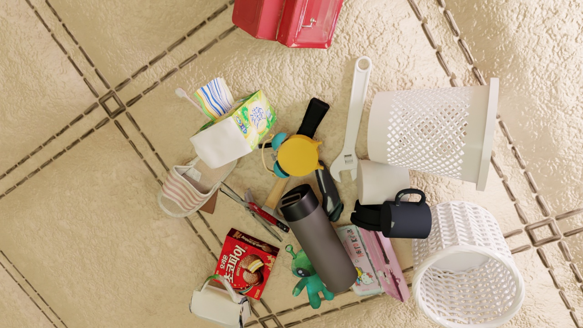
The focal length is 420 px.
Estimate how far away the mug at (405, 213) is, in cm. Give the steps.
Opposite edges: (380, 215), (431, 215)
True span across the line of sight ~ 9.9 cm
Span in pixels = 431 - 380 = 51 px
Depth = focal length * true span / span in pixels = 420 * 9.9 / 51 = 81.5 cm
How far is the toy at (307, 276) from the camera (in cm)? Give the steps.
Opposite edges: (288, 244), (328, 300)
True span across the line of sight ~ 16.6 cm
Span in pixels = sqrt((328 - 288)**2 + (300 - 244)**2) = 69 px
Depth = focal length * true span / span in pixels = 420 * 16.6 / 69 = 101.0 cm
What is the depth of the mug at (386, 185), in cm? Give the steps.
Opposite edges: (356, 182), (410, 182)
True span across the line of sight ~ 11.0 cm
Span in pixels = 410 - 356 = 54 px
Depth = focal length * true span / span in pixels = 420 * 11.0 / 54 = 85.6 cm
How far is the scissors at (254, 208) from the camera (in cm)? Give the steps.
Opposite edges: (221, 183), (288, 232)
True span across the line of sight ~ 18.7 cm
Span in pixels = sqrt((288 - 221)**2 + (232 - 183)**2) = 83 px
Depth = focal length * true span / span in pixels = 420 * 18.7 / 83 = 94.6 cm
